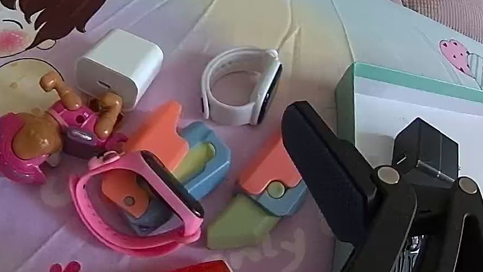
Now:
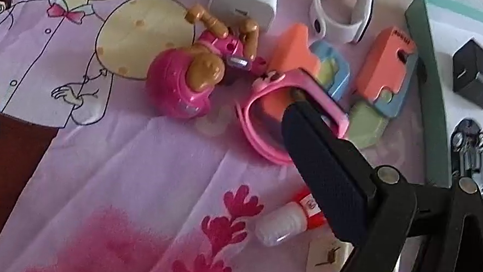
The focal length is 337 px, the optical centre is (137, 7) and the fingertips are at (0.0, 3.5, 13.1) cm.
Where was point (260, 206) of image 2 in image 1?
out of view
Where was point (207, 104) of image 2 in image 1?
[39, 173]
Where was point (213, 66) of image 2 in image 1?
[38, 137]
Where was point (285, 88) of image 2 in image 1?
[120, 171]
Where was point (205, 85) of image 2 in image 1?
[32, 154]
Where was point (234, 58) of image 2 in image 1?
[76, 131]
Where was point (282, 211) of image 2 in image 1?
out of view
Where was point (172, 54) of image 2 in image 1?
[8, 119]
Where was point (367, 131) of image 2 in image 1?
[244, 229]
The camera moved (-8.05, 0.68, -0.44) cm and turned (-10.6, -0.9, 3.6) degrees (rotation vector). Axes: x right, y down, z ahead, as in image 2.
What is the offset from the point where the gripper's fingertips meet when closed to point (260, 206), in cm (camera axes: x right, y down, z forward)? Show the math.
Match in image 1: out of view, so can't triangulate
Estimated depth ≈ 15.2 cm
Right of the camera ≈ 6.7 cm
Down from the camera ≈ 10.9 cm
Offset = (right, down, depth) − fingertips = (6.7, 10.9, 15.2) − (0.0, 3.5, 13.1) = (6.7, 7.4, 2.1) cm
Between the fingers? no
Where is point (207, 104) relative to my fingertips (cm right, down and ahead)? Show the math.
Match in image 1: (39, 173)
Lens distortion: too large to triangulate
Estimated depth ≈ 17.1 cm
Right of the camera ≈ 3.7 cm
Down from the camera ≈ 5.1 cm
Offset = (right, down, depth) − fingertips = (3.7, 5.1, 17.1) − (0.0, 3.5, 13.1) = (3.7, 1.6, 4.0) cm
Between the fingers? no
